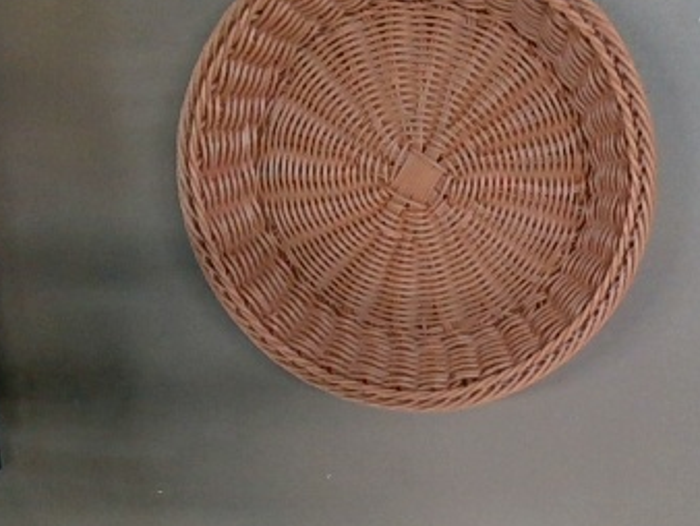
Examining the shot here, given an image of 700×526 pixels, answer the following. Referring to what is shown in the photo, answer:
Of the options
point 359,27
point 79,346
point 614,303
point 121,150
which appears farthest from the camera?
point 79,346

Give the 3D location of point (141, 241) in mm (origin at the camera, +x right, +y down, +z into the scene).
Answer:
(-144, -14, 600)

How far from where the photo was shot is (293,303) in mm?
559

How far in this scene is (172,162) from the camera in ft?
1.914

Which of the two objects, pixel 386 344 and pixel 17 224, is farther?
pixel 17 224

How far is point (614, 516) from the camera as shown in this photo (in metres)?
0.568

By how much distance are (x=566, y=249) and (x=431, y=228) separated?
9.0 cm

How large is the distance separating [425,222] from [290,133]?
10.5 cm

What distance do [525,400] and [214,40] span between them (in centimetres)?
31.3

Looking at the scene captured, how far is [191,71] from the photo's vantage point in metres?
0.568

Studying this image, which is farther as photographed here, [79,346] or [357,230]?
[79,346]

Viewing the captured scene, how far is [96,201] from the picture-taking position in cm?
60.1

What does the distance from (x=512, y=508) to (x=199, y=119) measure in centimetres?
35.0

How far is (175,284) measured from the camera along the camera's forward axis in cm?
60.3

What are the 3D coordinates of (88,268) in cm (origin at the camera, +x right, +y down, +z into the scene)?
(-18.5, 0.6, 61.4)

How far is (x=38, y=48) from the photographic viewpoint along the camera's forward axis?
0.587m

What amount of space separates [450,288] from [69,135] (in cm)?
28.2

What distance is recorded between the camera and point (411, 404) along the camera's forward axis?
0.523 metres

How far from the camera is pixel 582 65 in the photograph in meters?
0.479

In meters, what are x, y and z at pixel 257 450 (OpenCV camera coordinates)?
(-0.069, 0.143, 0.618)

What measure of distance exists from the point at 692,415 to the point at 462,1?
0.322m

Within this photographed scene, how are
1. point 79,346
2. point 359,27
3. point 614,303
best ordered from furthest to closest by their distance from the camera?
point 79,346 → point 359,27 → point 614,303
